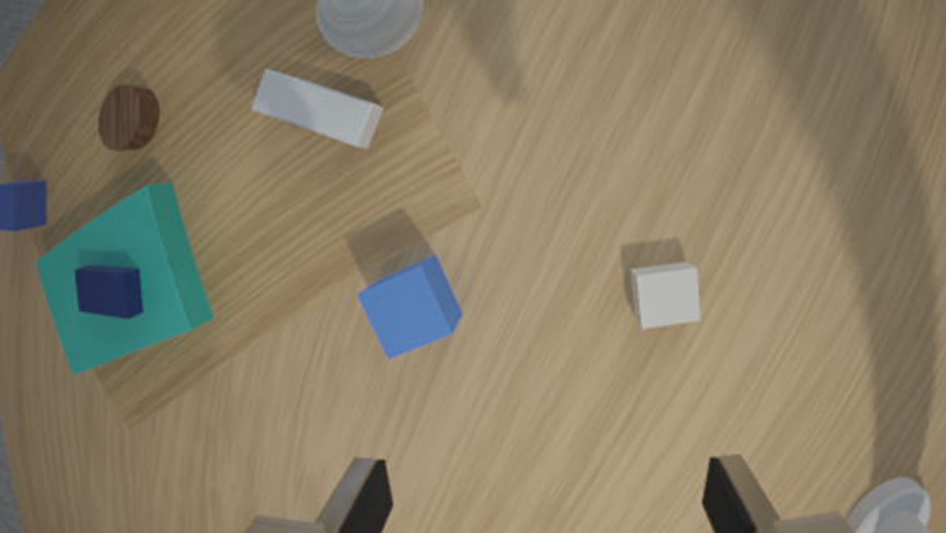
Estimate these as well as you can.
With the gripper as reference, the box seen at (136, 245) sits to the left.
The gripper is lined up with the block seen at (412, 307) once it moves 3 inches left and 1 inch up.
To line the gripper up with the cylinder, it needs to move 11 inches left.
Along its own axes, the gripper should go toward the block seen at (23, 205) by 16 inches left and 4 inches up.
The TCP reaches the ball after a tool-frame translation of 3 inches left, 7 inches up and 4 inches forward.
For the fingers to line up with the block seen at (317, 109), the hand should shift 5 inches left.
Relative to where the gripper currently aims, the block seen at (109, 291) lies 11 inches left and 1 inch up.
